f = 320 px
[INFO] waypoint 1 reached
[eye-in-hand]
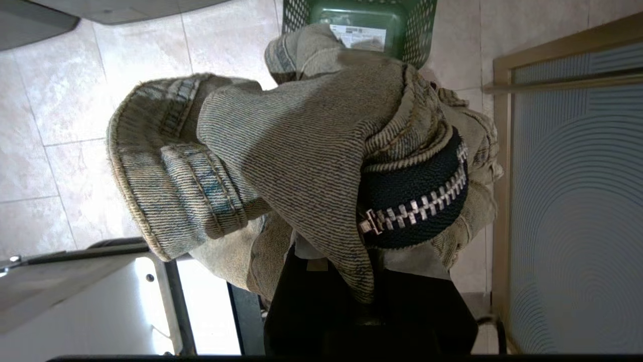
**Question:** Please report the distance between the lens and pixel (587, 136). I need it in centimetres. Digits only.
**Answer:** 68.4

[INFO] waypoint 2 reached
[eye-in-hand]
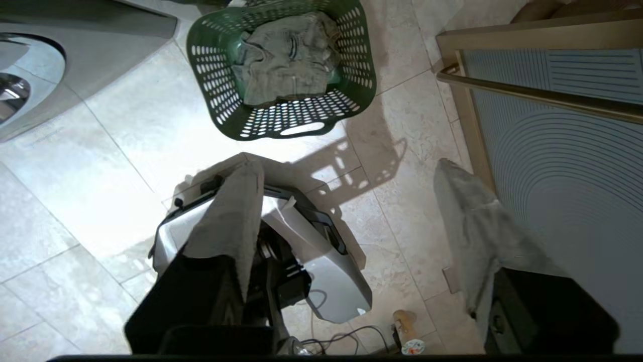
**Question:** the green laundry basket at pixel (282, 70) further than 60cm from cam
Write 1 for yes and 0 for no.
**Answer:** 1

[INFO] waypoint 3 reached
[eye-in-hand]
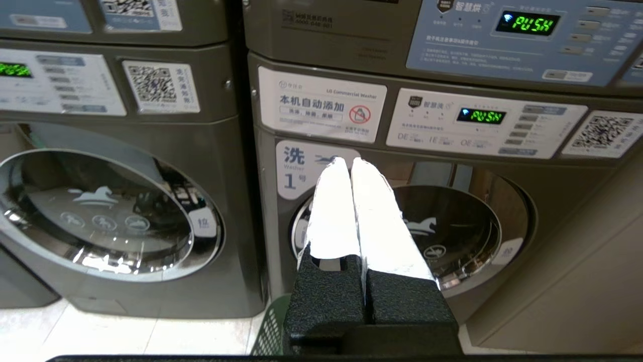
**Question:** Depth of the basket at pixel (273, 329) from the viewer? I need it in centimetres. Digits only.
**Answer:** 98.1

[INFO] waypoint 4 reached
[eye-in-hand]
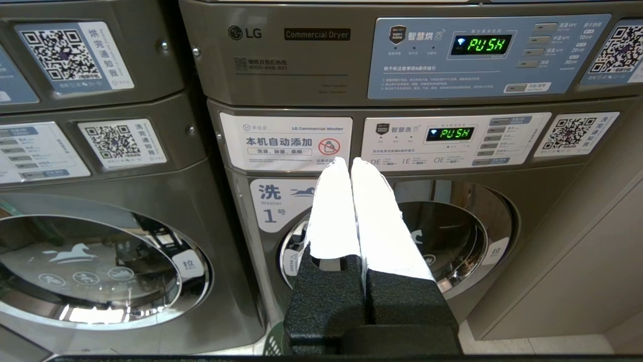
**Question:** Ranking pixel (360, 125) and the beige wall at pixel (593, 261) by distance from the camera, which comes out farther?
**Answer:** beige wall at pixel (593, 261)

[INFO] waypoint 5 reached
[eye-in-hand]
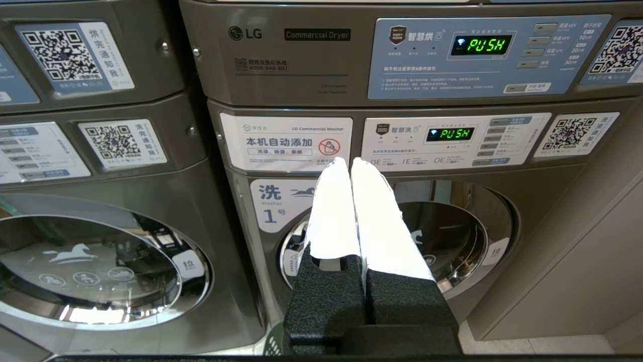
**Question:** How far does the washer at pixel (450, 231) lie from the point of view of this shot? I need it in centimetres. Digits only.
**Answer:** 73.5

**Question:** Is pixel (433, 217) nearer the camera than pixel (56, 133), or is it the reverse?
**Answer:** pixel (56, 133)

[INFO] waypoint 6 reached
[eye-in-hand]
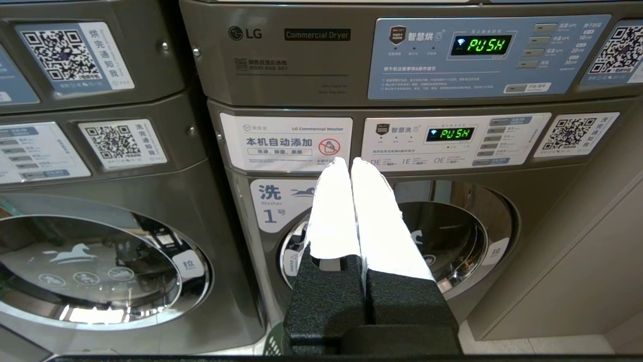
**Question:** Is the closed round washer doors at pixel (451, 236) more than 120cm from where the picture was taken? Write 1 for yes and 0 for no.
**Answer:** 0

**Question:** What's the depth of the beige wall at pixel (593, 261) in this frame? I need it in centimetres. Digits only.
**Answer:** 82.1

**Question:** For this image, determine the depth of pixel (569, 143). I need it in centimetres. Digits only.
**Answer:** 54.1

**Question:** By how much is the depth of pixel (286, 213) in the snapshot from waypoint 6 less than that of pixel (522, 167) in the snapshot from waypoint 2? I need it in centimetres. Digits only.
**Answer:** 25.1

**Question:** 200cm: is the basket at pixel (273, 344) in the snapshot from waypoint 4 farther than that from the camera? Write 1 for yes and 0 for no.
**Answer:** 0

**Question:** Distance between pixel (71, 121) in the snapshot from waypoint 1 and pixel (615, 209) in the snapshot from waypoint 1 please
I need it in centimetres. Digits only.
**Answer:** 171.9

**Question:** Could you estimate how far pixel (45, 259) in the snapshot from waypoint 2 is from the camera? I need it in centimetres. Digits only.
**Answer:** 121.0

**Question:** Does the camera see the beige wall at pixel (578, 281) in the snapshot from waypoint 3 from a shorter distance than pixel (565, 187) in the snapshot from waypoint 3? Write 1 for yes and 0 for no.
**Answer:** 0

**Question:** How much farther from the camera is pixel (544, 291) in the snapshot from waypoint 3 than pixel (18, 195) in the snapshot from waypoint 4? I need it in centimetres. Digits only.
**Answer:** 34.0

